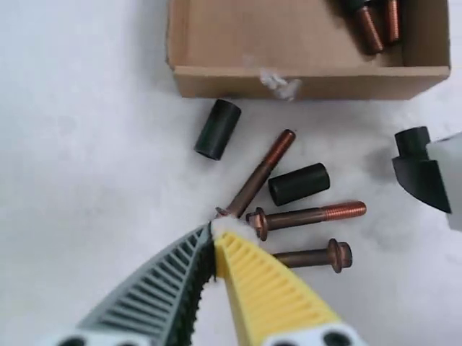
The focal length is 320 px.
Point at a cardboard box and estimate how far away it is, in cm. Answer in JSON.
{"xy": [224, 42], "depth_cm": 22.6}
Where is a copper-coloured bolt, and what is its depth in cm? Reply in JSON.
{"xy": [286, 138], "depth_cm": 20.9}
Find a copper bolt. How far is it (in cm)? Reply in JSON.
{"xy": [263, 223], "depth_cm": 19.5}
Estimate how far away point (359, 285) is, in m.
0.208
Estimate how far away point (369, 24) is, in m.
0.222
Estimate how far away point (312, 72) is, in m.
0.177
